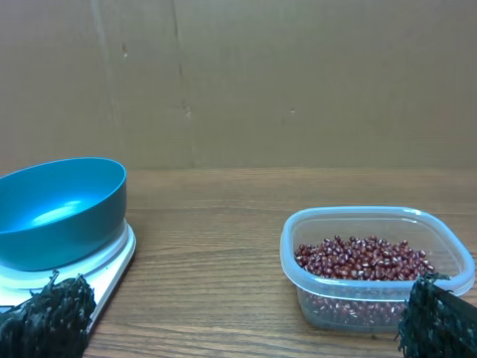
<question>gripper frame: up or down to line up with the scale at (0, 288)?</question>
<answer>You'd move down.</answer>
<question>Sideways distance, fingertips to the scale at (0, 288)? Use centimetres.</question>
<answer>Maybe 26.0 cm to the left.</answer>
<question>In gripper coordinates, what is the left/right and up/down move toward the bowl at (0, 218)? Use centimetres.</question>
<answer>Move 29.4 cm to the left and 12.6 cm down.</answer>
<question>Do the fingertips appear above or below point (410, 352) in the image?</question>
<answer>The fingertips appear above point (410, 352) in the image.</answer>
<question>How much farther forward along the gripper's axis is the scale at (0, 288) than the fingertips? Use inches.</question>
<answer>Looks like 7.0 in.</answer>
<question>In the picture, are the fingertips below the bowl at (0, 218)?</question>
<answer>Yes.</answer>
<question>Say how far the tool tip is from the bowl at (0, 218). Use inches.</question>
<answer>It measures 15.8 in.</answer>
